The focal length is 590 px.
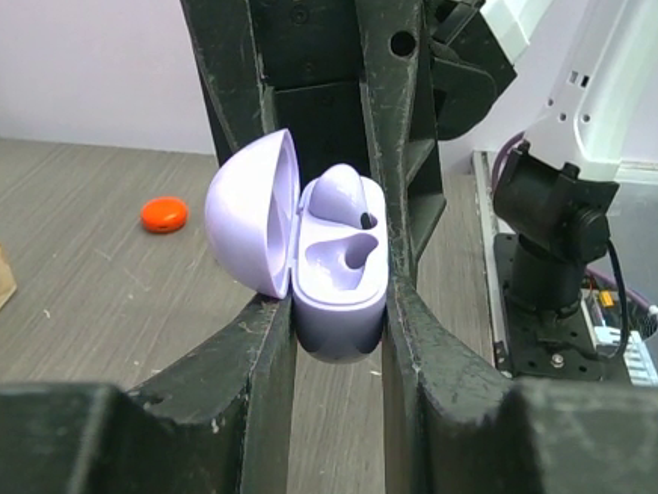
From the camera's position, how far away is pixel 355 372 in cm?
48.0

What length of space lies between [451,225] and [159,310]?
323mm

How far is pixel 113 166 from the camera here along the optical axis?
2.517 feet

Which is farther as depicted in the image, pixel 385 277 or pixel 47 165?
pixel 47 165

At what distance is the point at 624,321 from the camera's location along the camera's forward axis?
49.6 cm

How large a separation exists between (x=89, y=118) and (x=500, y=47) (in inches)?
27.11

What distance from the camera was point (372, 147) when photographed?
0.553 feet

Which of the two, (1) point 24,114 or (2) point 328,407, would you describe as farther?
(1) point 24,114

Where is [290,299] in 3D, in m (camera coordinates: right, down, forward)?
(-0.008, 0.011, 0.126)

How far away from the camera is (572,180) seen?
1.413 feet

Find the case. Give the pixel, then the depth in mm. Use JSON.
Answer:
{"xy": [328, 263], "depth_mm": 129}

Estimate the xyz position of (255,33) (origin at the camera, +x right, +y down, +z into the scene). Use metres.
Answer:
(-0.023, -0.066, 0.182)

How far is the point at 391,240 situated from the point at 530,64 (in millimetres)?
650

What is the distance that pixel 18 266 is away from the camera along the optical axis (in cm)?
59.1

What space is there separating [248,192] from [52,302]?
49.7 cm

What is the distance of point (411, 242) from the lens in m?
0.166

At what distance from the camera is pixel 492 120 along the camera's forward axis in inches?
30.33
